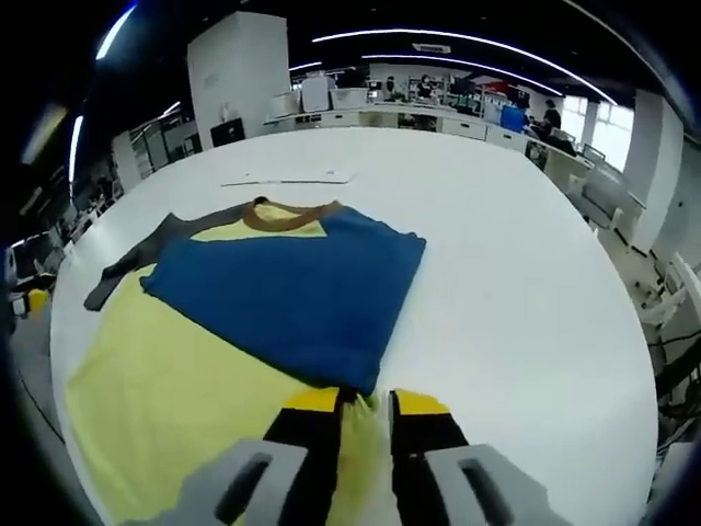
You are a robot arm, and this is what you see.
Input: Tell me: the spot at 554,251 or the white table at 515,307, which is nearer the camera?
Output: The white table at 515,307
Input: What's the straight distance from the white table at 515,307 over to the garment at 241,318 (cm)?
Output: 22.1 cm
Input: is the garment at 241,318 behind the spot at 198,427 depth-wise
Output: Yes
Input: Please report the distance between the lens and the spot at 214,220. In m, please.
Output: 0.281 m
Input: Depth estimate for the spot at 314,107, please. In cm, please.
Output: 171.2 cm
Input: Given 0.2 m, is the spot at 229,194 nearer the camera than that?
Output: No
